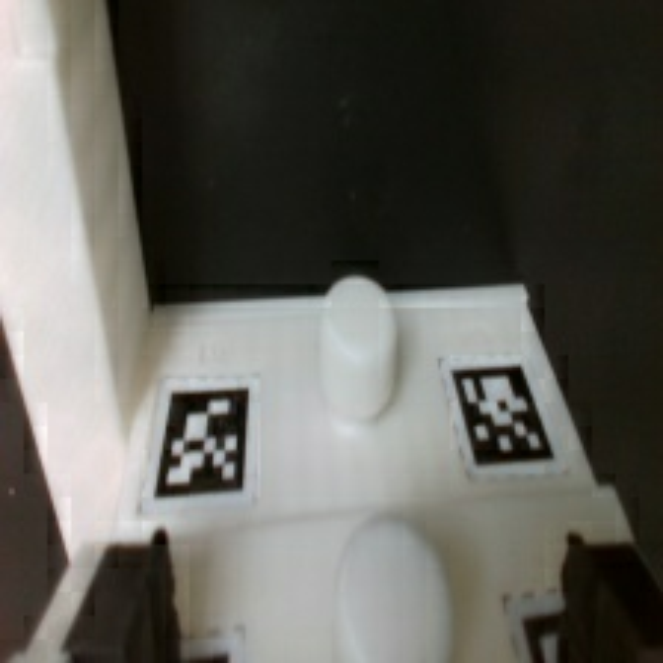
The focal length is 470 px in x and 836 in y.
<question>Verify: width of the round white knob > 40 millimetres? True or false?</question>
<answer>False.</answer>
